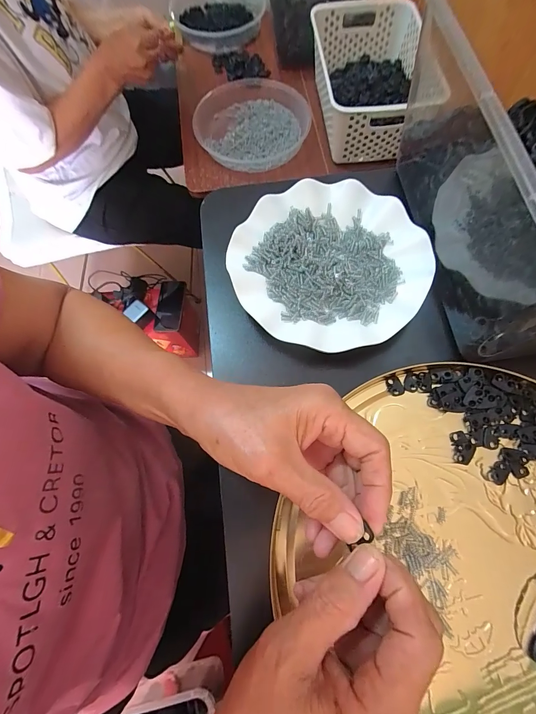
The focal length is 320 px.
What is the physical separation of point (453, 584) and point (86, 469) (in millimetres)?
286

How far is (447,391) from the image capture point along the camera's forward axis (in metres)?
0.260

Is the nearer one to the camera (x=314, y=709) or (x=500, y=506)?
(x=314, y=709)

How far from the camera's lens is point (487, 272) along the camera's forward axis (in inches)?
10.08

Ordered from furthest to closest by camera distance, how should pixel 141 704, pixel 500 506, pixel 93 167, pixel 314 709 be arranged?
pixel 93 167
pixel 141 704
pixel 500 506
pixel 314 709

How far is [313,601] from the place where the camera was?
14.5 centimetres

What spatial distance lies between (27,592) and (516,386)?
0.380 m

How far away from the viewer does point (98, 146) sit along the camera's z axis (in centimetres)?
75.6

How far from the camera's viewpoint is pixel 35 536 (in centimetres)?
20.2

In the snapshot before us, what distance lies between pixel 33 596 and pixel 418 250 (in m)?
0.390

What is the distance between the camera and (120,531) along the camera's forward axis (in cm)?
28.0

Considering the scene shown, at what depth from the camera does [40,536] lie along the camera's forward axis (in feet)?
0.669

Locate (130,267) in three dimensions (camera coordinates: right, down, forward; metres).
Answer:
(-0.411, -0.273, 1.025)

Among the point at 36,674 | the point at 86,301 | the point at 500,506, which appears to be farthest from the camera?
the point at 86,301

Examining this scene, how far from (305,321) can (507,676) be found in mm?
295

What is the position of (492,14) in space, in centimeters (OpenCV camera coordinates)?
(33.6, -50.3, 46.5)

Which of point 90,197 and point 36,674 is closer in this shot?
point 36,674

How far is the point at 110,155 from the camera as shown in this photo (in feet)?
2.584

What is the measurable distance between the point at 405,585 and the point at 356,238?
0.291 metres

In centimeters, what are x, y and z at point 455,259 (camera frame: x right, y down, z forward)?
(16.9, -8.6, 27.3)

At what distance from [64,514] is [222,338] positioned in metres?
0.188

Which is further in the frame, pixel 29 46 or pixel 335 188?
pixel 29 46

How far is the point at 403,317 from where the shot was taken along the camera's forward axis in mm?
272
